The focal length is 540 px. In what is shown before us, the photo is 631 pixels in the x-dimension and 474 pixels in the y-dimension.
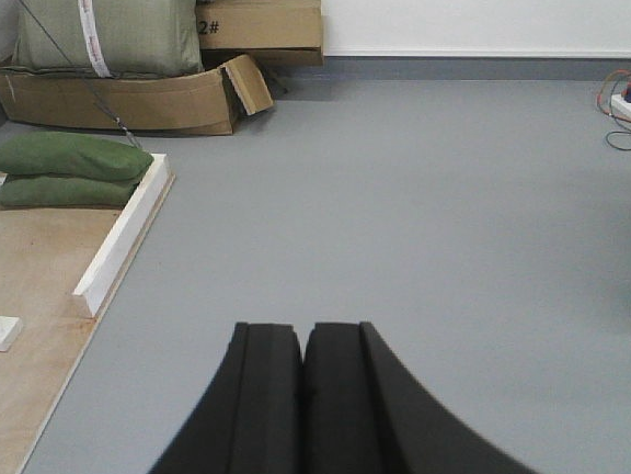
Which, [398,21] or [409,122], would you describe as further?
[398,21]

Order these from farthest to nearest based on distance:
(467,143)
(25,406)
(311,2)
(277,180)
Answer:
(311,2) > (467,143) > (277,180) > (25,406)

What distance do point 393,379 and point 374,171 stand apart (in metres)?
1.793

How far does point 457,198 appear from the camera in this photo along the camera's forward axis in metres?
1.748

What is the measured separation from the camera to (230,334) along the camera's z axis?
4.014 ft

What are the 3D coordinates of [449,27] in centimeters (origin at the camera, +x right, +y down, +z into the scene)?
(58.2, -90.9, 234.7)

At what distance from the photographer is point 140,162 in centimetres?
166.9

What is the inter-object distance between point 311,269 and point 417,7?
141.6 cm

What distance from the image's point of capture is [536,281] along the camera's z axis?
144.3 cm

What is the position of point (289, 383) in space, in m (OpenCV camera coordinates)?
(-0.005, 0.030, 0.113)

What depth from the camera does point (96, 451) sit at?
42.47 inches

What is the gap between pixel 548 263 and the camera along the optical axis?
1497 mm

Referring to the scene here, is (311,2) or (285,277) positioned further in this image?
(311,2)

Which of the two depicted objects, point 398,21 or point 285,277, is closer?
point 285,277

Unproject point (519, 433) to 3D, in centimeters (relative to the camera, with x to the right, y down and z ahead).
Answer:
(40.4, 38.9, 110.3)

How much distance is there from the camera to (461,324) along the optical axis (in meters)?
1.327

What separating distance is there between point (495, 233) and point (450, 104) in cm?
87.5

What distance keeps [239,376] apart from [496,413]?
1.144 meters

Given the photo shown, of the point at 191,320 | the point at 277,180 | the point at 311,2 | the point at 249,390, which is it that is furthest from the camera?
the point at 311,2

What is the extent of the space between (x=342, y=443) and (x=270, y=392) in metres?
0.018

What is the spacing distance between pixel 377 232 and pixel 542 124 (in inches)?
38.33

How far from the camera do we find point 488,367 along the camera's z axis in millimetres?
1228

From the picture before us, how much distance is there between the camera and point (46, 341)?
127.8 centimetres
